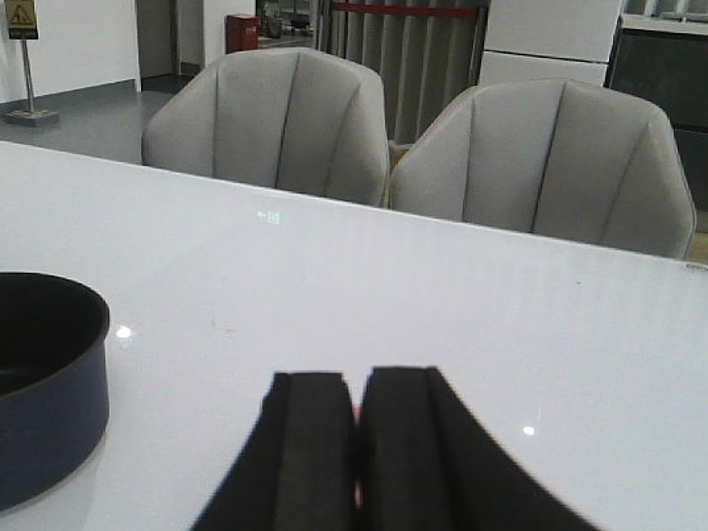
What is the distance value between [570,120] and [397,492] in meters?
1.128

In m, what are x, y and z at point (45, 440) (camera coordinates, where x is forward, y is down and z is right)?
(0.390, 0.104, -0.184)

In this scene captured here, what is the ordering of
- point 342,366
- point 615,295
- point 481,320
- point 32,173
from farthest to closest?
point 32,173, point 615,295, point 481,320, point 342,366

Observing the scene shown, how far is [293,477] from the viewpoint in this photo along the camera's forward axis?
90mm

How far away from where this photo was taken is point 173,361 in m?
0.553

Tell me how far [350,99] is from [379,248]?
477 mm

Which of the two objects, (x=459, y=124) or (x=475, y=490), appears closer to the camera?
(x=475, y=490)

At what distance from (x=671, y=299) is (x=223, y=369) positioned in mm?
499

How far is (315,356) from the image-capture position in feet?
1.894

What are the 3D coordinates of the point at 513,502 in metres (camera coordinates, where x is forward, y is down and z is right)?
(0.082, 0.029, 0.020)

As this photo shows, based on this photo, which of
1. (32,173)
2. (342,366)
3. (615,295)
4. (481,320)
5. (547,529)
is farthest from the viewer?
(32,173)

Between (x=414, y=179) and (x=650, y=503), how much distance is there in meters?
0.738

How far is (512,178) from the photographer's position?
3.777ft

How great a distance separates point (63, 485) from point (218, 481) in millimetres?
96

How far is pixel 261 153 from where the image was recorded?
4.172 ft

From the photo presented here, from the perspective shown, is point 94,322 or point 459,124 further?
point 459,124

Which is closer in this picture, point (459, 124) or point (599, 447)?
point (599, 447)

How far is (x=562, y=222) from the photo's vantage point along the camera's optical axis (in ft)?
3.705

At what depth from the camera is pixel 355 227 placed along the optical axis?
86.7 centimetres

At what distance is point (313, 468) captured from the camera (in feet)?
0.302

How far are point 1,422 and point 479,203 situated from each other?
0.924 m

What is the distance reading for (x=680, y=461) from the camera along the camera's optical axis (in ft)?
1.607

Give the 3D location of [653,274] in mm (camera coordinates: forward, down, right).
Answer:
(792, 11, 359)
